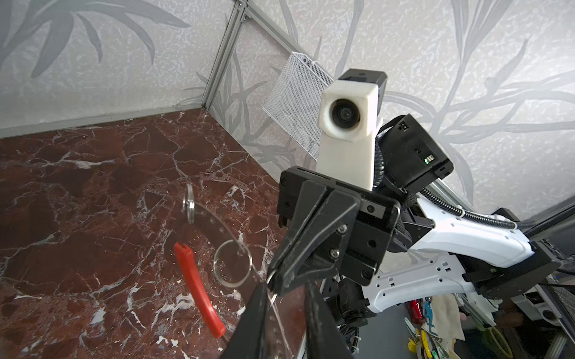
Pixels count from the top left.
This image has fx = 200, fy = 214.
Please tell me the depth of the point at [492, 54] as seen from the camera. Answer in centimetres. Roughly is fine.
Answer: 47
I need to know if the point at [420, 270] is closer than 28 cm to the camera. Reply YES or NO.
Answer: NO
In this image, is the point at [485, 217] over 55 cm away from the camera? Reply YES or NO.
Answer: NO
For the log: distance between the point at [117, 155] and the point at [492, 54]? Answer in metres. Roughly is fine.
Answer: 0.91
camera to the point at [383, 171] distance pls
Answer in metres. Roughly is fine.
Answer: 0.21
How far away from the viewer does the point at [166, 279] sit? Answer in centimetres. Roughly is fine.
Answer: 39
